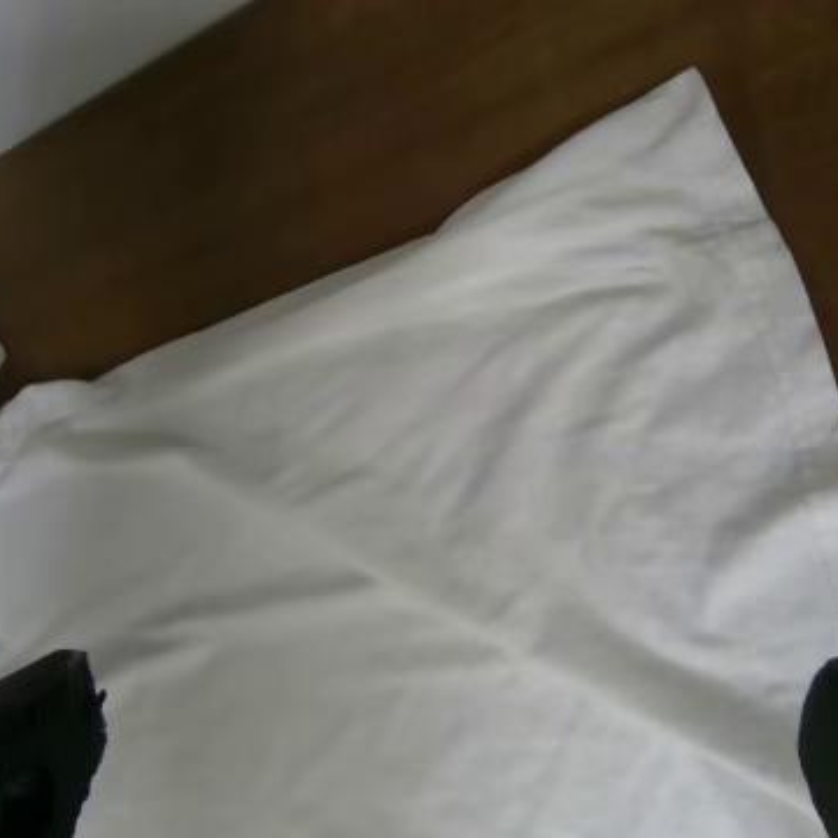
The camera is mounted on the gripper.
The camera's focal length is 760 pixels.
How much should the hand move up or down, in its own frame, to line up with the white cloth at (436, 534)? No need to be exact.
The gripper should go 5 in down.
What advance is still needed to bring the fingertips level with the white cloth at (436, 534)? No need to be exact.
I'd say 8 in.
